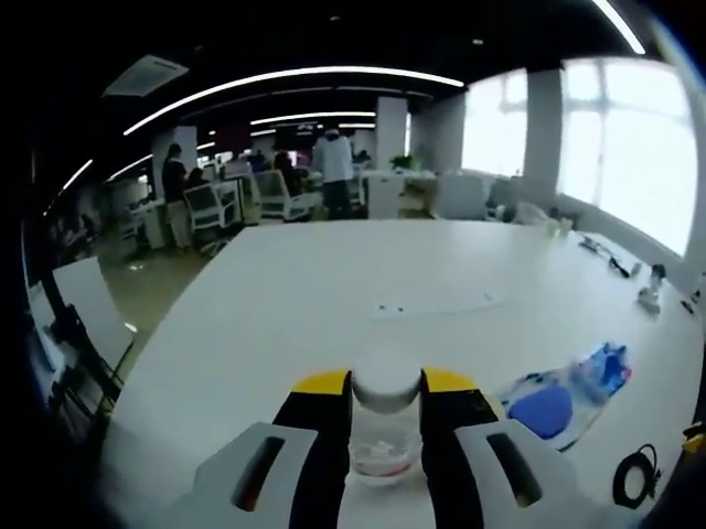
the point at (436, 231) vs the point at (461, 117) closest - the point at (436, 231)
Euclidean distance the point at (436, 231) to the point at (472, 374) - 62.3 cm
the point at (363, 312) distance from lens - 41.8 cm
